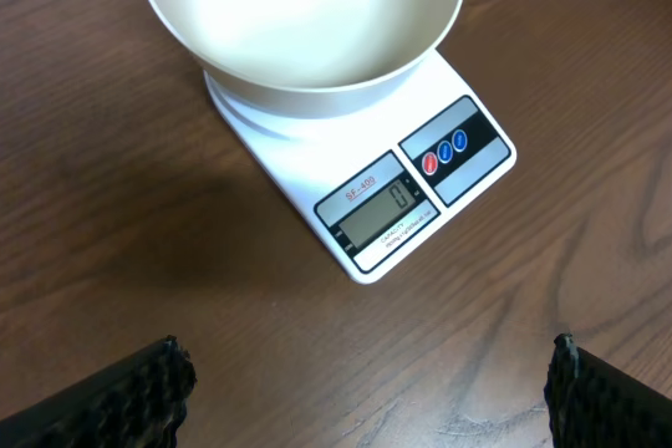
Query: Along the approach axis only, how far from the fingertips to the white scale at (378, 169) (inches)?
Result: 7.5
